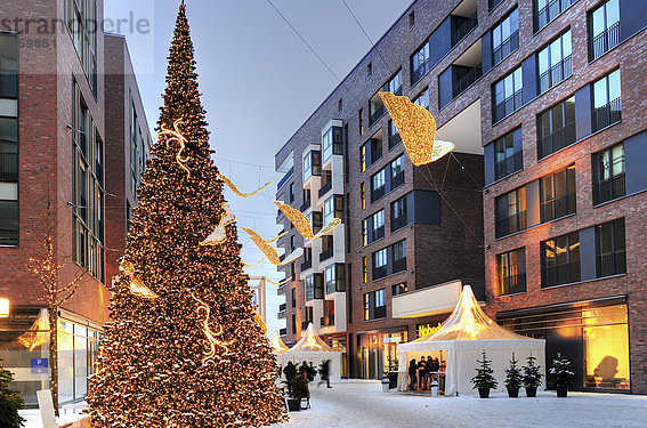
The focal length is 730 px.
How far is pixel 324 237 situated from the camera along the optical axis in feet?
230

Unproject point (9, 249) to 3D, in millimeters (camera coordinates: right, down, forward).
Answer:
(-10851, 1224, 25349)

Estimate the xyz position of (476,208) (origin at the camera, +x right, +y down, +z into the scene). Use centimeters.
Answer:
(1015, -38, 4865)

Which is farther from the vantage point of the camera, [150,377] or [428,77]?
[428,77]

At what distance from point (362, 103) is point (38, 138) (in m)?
35.3

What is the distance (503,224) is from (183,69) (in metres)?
23.6

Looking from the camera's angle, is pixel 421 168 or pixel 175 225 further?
pixel 421 168

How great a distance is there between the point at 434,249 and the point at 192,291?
32.5 m

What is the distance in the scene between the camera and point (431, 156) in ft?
59.2

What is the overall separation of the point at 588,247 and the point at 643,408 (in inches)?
432

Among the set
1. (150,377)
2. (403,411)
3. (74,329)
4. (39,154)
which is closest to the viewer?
(150,377)

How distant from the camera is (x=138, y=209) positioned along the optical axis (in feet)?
56.2

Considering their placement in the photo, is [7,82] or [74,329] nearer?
[7,82]

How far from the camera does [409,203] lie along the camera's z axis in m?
48.3

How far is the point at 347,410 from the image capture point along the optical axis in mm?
21856

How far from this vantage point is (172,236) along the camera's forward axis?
17.0 m

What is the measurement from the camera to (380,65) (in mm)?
54563

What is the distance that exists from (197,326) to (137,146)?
41.0 m

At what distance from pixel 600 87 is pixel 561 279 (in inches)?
330

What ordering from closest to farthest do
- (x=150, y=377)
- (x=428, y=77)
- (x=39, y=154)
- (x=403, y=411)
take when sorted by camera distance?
(x=150, y=377), (x=403, y=411), (x=39, y=154), (x=428, y=77)

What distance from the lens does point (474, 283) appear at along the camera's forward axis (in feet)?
141

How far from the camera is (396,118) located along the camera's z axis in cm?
1754

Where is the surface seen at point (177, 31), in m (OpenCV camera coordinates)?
(-3.61, -4.51, 18.11)
